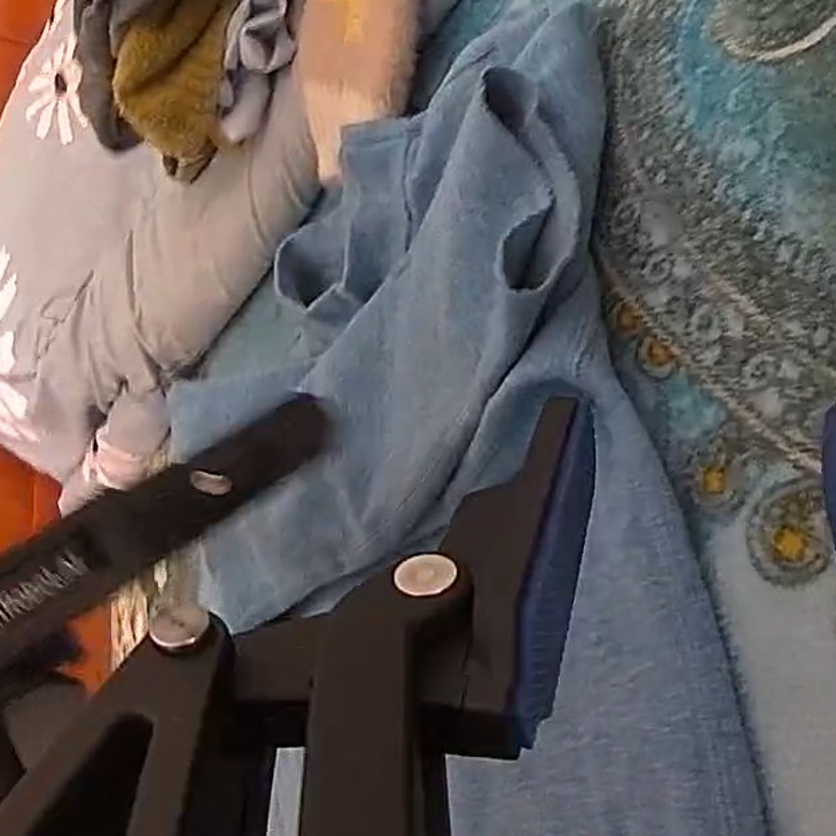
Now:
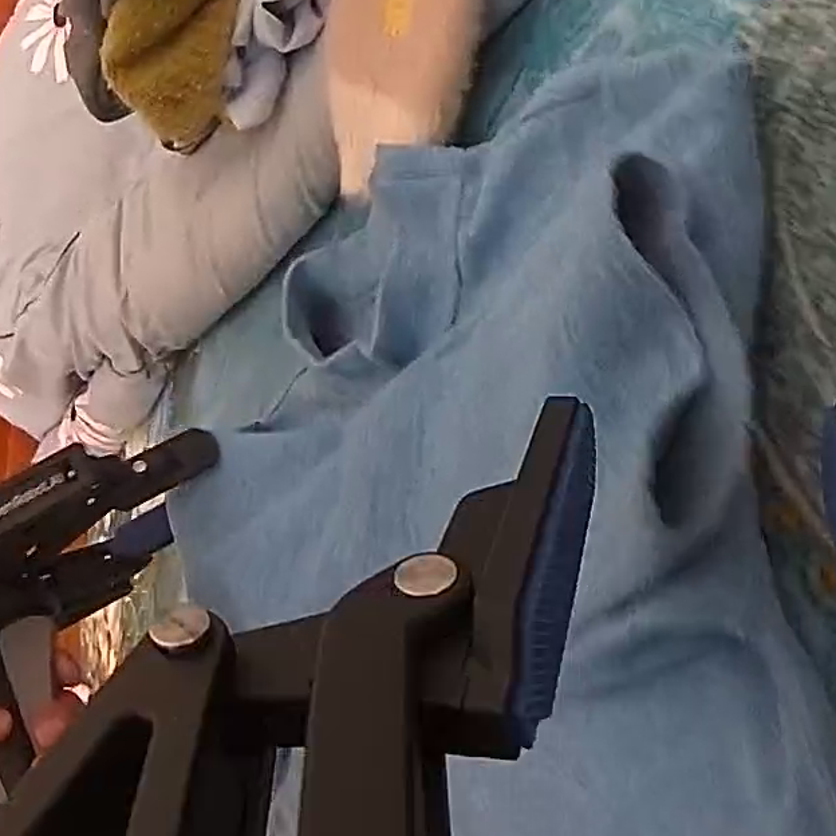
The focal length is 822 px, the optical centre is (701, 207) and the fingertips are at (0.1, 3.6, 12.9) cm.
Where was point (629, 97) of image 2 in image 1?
[514, 45]
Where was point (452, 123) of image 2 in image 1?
[401, 104]
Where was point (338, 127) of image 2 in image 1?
[314, 127]
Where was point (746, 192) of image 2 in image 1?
[589, 94]
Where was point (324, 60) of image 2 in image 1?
[299, 75]
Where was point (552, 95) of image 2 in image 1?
[466, 59]
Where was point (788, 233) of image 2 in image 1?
[624, 121]
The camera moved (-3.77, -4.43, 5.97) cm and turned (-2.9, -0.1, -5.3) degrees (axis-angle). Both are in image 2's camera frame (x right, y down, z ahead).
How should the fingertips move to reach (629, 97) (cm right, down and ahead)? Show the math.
In image 1: (514, 45)
Lens distortion: small
With the camera's turn undone = (514, 45) rotated by (2.9, 0.1, 5.3) degrees = (531, -15)
Shift in y = -15 − 97 = -112 px
Pixels from centre = -15 − 207 = -222 px
Depth = (focal length × move down − pixels from centre × move ahead) ÷ shift = (822 × (-4.43) − (-222) × 5.97) ÷ (-112) = (-3641.46 − (-1325.34)) ÷ (-112) = -2316.12 ÷ (-112) = 20.7 cm
Right of the camera = (x − centre x) × depth ÷ focal length = (629 − 701) × 20.7 ÷ 822 = -1.8 cm
Down from the camera = (y − centre y) × depth ÷ focal length = (97 − 207) × 20.7 ÷ 822 = -2.8 cm
From the fingertips = (right, down, depth) − fingertips = (-1.8, -2.8, 20.7) − (0.1, 3.6, 12.9) = (-1.9, -6.4, 7.8) cm
If I closed now, would that point be between the fingertips? no
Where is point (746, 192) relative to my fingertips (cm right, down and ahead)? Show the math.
In image 1: (589, 94)
Lens distortion: small
With the camera's turn undone = (589, 94) rotated by (2.9, 0.1, 5.3) degrees = (602, 41)
Shift in y = 41 − 192 = -151 px
Pixels from centre = 41 − 207 = -166 px
Depth = (focal length × move down − pixels from centre × move ahead) ÷ shift = (822 × (-4.43) − (-166) × 5.97) ÷ (-151) = (-3641.46 − (-991.02)) ÷ (-151) = -2650.44 ÷ (-151) = 17.6 cm
Right of the camera = (x − centre x) × depth ÷ focal length = (746 − 701) × 17.6 ÷ 822 = 1.0 cm
Down from the camera = (y − centre y) × depth ÷ focal length = (192 − 207) × 17.6 ÷ 822 = -0.3 cm
From the fingertips = (right, down, depth) − fingertips = (1.0, -0.3, 17.6) − (0.1, 3.6, 12.9) = (0.9, -3.9, 4.7) cm
If I closed now, would that point be between the fingertips? no
